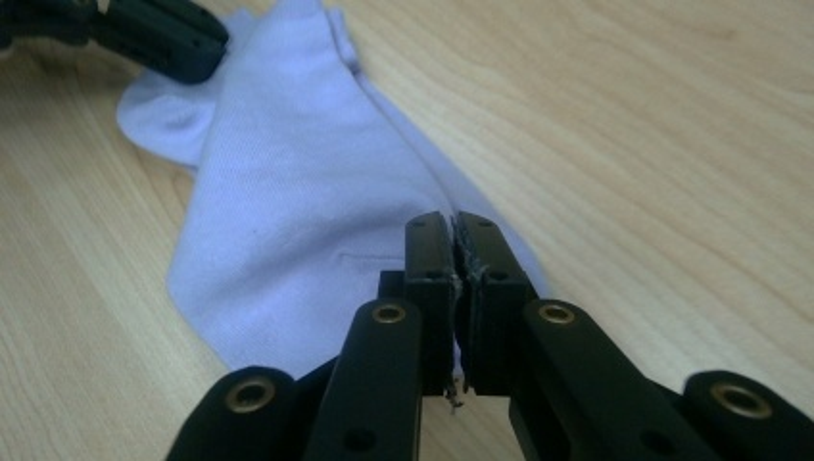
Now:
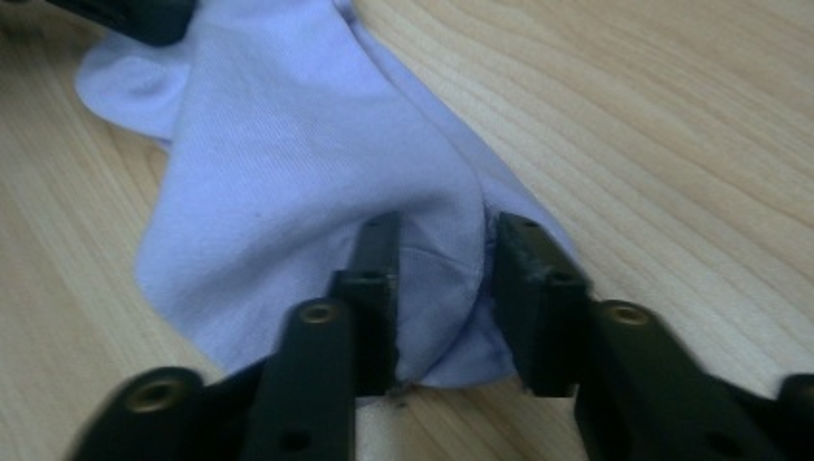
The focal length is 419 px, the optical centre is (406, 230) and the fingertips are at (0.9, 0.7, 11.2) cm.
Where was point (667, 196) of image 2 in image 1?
[609, 227]
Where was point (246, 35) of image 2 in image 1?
[262, 77]
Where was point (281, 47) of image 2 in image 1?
[291, 87]
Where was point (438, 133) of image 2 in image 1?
[417, 159]
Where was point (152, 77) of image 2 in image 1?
[185, 113]
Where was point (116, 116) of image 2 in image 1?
[152, 145]
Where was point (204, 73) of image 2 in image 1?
[228, 110]
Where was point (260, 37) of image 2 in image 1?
[274, 79]
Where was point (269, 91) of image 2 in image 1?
[274, 123]
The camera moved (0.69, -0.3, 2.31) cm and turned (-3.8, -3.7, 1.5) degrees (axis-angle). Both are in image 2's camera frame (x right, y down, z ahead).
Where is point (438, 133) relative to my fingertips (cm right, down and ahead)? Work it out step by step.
Match in image 1: (417, 159)
Lens distortion: small
Corrected for the turn = (417, 159) rotated by (3.8, 3.7, -1.5) degrees = (442, 129)
Shift in x = 442 - 438 = 4 px, too small to triangulate
Depth: about 10.1 cm
Right of the camera = (x - centre x) * depth / focal length = (438 - 406) * 10.1 / 419 = 0.8 cm
Down from the camera = (y - centre y) * depth / focal length = (133 - 230) * 10.1 / 419 = -2.3 cm
From the fingertips = (right, down, depth) - fingertips = (0.8, -2.3, 10.1) - (0.9, 0.7, 11.2) = (-0.1, -3.0, -1.1) cm
Between the fingers? no
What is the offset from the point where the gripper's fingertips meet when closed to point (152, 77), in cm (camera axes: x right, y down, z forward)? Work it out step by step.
Match in image 1: (185, 113)
Lens distortion: small
Corrected for the turn = (185, 113) rotated by (3.8, 3.7, -1.5) degrees = (211, 92)
Shift in x = 211 - 152 = 59 px
Pixels from centre = 211 - 406 = -195 px
Depth = (focal length * move right - pixels from centre * move ahead) / shift = (419 * 0.69 - (-195) * 2.31) / 59 = (289.11 - (-450.45)) / 59 = 739.56 / 59 = 12.5 cm
Right of the camera = (x - centre x) * depth / focal length = (152 - 406) * 12.5 / 419 = -7.6 cm
Down from the camera = (y - centre y) * depth / focal length = (77 - 230) * 12.5 / 419 = -4.6 cm
From the fingertips = (right, down, depth) - fingertips = (-7.6, -4.6, 12.5) - (0.9, 0.7, 11.2) = (-8.5, -5.3, 1.3) cm
Between the fingers? no
